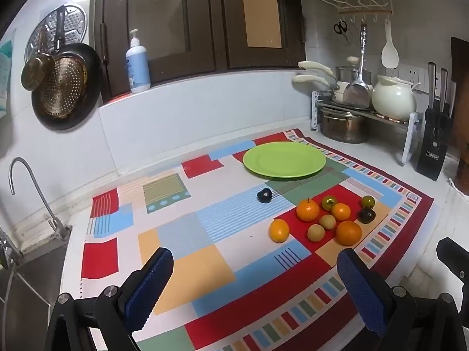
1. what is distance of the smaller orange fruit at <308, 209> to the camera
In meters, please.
0.324m
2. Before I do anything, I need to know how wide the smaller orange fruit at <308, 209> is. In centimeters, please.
3.9cm
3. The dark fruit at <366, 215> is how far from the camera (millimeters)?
309mm
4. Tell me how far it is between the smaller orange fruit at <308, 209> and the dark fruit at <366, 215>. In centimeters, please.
10.7cm
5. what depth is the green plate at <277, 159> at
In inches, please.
21.2in
